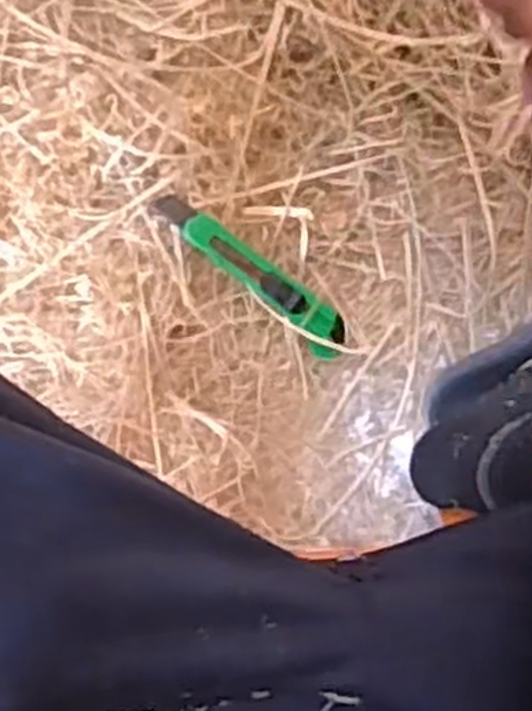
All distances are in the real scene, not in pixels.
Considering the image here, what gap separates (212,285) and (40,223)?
0.129 meters

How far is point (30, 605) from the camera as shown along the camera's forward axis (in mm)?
360

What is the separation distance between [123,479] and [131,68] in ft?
1.303

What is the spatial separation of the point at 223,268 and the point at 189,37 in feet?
0.500

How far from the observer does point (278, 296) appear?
724 mm

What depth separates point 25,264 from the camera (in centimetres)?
73.5

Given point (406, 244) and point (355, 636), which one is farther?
point (406, 244)

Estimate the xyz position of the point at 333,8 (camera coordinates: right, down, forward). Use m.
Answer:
(0.045, -0.227, 0.683)

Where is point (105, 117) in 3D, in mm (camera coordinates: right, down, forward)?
(-111, -163, 707)

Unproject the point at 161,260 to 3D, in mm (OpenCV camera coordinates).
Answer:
(-74, -66, 715)

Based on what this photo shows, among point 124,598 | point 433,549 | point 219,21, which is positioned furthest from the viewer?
point 219,21

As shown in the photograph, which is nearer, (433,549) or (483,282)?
(433,549)

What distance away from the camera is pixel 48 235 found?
0.720 m

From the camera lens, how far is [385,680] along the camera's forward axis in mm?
403

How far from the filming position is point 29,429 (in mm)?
366

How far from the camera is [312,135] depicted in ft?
2.353

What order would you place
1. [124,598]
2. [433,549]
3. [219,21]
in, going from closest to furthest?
[124,598], [433,549], [219,21]

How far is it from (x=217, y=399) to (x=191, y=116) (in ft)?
0.662

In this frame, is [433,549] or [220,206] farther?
[220,206]

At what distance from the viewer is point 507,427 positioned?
62.3 cm

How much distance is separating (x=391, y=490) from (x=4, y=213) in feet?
1.159

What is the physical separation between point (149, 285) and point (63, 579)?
1.238 feet

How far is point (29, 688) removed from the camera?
0.369 meters
